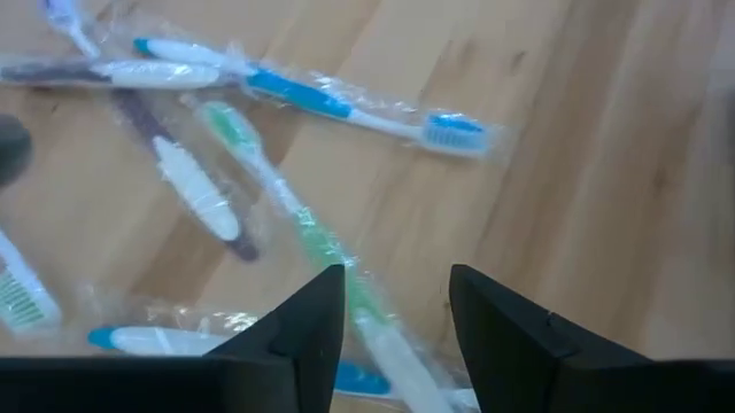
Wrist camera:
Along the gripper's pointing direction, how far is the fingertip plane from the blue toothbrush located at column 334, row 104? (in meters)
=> 0.091m.
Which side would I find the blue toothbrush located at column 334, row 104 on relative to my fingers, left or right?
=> Left.
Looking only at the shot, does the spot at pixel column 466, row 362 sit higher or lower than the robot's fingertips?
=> Lower.
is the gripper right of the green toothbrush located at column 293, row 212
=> Yes.
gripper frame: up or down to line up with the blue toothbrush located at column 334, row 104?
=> Up.
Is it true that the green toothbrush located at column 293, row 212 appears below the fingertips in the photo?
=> No.
